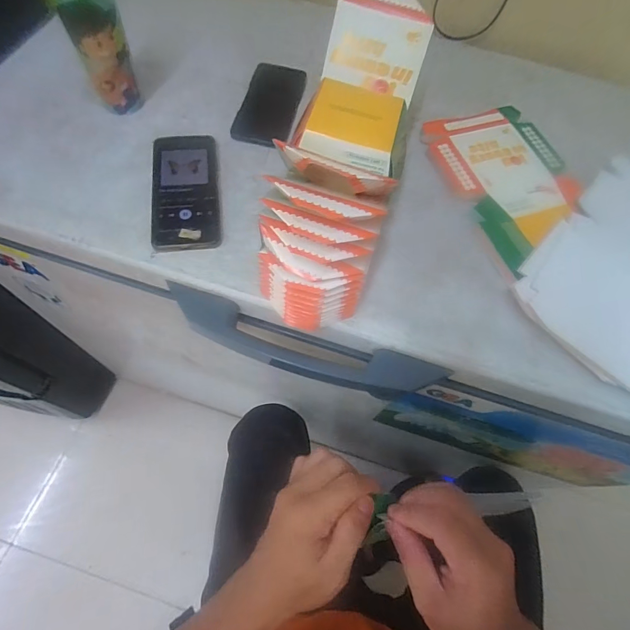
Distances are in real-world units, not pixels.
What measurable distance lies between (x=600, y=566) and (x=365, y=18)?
190.4 centimetres

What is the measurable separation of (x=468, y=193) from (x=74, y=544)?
50.97 inches

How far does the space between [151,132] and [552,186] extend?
0.54 m

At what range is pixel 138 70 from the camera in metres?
0.57

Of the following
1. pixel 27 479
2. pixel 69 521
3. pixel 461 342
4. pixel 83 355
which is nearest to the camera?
pixel 461 342

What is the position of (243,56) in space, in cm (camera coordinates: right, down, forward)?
(-10.8, -38.9, 59.0)

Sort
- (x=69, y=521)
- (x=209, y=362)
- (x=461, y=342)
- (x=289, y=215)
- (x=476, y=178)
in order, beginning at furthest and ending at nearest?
(x=69, y=521)
(x=209, y=362)
(x=476, y=178)
(x=461, y=342)
(x=289, y=215)

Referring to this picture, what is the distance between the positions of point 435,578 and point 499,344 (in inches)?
10.16

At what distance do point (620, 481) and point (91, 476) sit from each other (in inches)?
49.68

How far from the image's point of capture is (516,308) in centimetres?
44.9

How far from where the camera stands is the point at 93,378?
1.05 metres

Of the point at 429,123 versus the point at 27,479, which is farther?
the point at 27,479

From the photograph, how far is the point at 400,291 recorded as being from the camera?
0.47 metres

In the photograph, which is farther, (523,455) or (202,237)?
(523,455)

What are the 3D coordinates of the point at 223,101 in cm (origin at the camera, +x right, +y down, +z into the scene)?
(-13.0, -30.5, 56.0)

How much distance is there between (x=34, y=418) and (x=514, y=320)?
1.54 meters

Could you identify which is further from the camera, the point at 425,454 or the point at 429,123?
the point at 425,454

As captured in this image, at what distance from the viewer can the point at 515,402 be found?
0.48 m

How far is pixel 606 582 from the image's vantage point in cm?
143.6

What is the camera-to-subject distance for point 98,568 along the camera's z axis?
3.385 ft

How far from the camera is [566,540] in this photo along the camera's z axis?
151.0cm

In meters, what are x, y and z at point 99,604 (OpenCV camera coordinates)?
(-0.535, 0.719, 0.973)

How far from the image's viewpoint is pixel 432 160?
54.5cm
